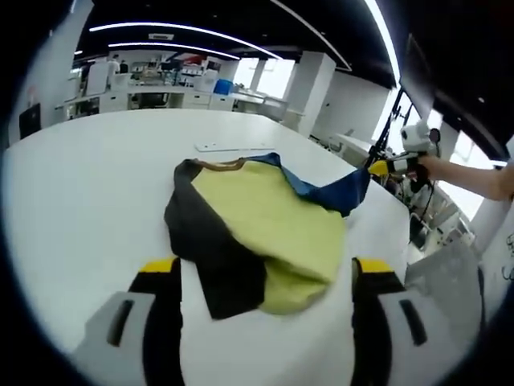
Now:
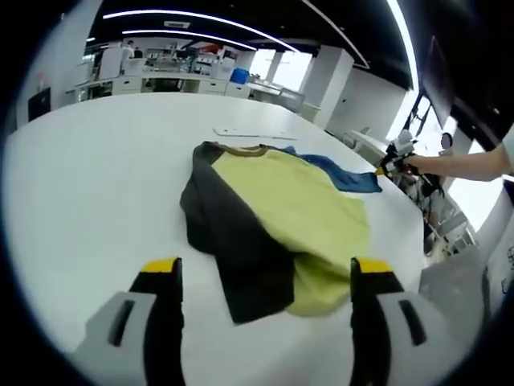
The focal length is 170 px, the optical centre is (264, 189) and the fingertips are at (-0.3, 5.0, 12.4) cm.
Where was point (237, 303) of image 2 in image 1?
[214, 302]
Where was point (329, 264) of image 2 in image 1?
[294, 266]
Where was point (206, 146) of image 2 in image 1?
[187, 164]
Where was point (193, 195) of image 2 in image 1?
[174, 210]
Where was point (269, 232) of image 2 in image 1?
[239, 240]
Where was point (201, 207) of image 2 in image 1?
[182, 221]
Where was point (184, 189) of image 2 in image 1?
[167, 204]
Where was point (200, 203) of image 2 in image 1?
[181, 217]
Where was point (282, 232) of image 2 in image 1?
[252, 239]
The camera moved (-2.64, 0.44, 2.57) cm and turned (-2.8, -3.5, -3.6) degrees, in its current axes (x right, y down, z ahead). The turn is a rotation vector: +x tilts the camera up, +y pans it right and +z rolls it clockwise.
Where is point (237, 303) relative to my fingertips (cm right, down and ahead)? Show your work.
Same point in image 1: (214, 302)
Lens distortion: too large to triangulate
Depth ≈ 13.1 cm
Right of the camera ≈ -2.5 cm
Down from the camera ≈ 10.7 cm
From the fingertips = (right, down, depth) - fingertips = (-2.5, 10.7, 13.1) - (-0.3, 5.0, 12.4) = (-2.2, 5.7, 0.7) cm
Between the fingers? no
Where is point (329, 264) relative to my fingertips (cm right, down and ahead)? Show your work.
Same point in image 1: (294, 266)
Lens distortion: too large to triangulate
Depth ≈ 14.6 cm
Right of the camera ≈ 6.4 cm
Down from the camera ≈ 7.3 cm
From the fingertips = (right, down, depth) - fingertips = (6.4, 7.3, 14.6) - (-0.3, 5.0, 12.4) = (6.7, 2.3, 2.2) cm
Between the fingers? no
